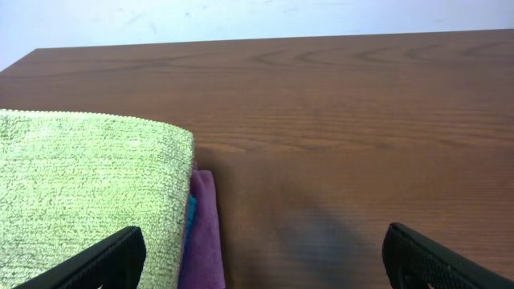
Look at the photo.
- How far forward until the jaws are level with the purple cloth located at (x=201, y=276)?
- Approx. 6.3cm.
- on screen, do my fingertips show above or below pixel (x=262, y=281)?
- The fingertips appear above pixel (x=262, y=281) in the picture.
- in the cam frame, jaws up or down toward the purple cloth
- In the picture, down.
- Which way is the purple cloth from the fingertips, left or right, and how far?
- 4.4cm to the left or so.
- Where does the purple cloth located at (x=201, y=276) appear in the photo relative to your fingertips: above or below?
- The purple cloth located at (x=201, y=276) appears below the fingertips in the photo.
